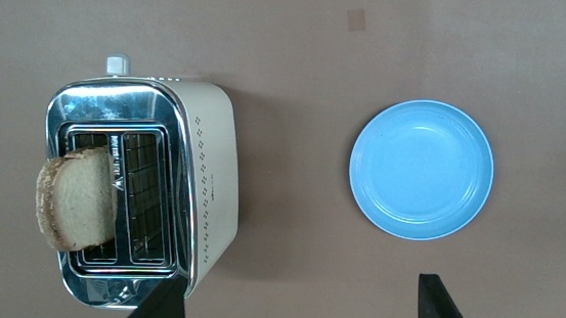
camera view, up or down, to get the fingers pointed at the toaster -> Up.
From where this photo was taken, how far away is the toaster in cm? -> 39.8 centimetres.
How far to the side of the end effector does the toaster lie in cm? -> Left: 15.5 centimetres.
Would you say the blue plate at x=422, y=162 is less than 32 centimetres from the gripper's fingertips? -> No.
